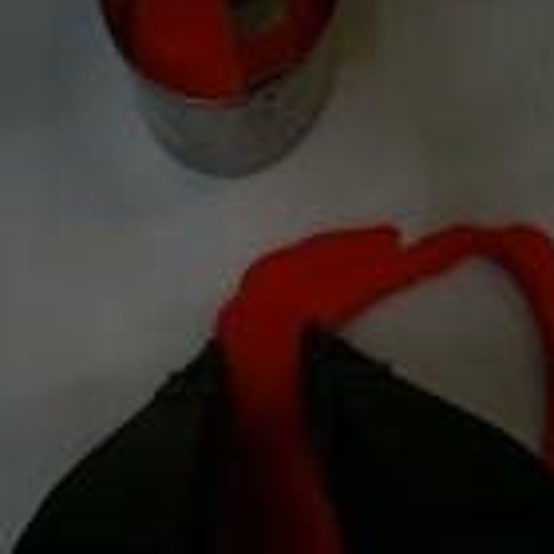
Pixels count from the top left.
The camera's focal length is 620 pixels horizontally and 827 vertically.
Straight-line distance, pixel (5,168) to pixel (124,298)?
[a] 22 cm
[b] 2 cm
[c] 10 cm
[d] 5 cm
d
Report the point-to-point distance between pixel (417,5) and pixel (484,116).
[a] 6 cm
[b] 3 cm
b
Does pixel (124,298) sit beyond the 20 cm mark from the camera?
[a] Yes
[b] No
b
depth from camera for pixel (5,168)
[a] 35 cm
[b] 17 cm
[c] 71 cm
b
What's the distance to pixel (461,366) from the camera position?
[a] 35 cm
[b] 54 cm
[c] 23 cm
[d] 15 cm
d
